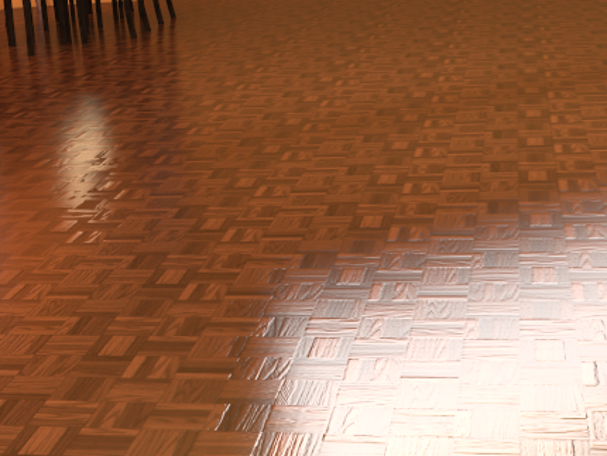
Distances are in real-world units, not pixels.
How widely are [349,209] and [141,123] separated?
1534mm

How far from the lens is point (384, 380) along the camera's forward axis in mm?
2291

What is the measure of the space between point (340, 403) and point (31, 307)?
2.92 ft

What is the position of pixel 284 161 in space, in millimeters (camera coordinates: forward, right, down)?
(3935, -61, -209)

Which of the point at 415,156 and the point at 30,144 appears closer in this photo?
the point at 415,156

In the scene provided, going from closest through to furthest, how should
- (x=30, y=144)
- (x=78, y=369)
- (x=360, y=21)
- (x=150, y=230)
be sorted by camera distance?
(x=78, y=369) < (x=150, y=230) < (x=30, y=144) < (x=360, y=21)

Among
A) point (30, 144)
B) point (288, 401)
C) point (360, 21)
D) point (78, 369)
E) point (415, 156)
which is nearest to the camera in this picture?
point (288, 401)

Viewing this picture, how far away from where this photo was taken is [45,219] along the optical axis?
3.47m

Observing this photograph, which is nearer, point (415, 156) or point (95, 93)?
point (415, 156)

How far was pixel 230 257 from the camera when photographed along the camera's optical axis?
9.95 feet

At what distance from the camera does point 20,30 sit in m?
7.81

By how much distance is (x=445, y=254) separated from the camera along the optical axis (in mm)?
2952

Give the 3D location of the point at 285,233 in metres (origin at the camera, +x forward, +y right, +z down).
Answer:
(3.19, -0.05, 0.01)

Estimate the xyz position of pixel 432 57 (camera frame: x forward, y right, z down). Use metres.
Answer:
(5.65, 0.58, -0.77)

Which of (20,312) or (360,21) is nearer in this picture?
(20,312)

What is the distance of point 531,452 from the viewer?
2.00 meters

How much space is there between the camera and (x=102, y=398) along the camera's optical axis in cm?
228

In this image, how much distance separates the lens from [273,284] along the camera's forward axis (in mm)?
2826

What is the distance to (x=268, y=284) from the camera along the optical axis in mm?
2828

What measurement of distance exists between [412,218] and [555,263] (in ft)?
1.65

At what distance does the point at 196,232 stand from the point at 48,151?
4.09ft

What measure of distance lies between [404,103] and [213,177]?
3.72 feet

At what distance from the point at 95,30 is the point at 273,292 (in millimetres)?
5081
